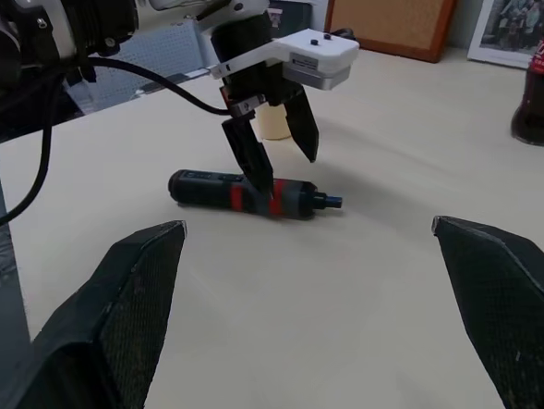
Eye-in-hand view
Give the 3D distance separating the point at [521, 239] and the point at [177, 258]. Answer in centimeters. Number only. 8.1
Give the 3D distance separating the point at [1, 25] and the point at [535, 277]. Answer in centimeters. Number only. 23.9
Give the 3D distance separating the point at [364, 187] and the point at [154, 347]. Answer in centimeters. Number only. 29.2
What's the distance to the point at [177, 258] from the camera position in centimeters? Number only. 9.9
What depth would a depth sensor at the camera report for the point at [521, 239] in centimeters? Number only. 7.5
Work out which of the point at [154, 347] and the point at [1, 25] is closer to the camera. point at [154, 347]
What's the distance from my viewpoint to the point at [364, 187] in centimeters? Number only. 34.4
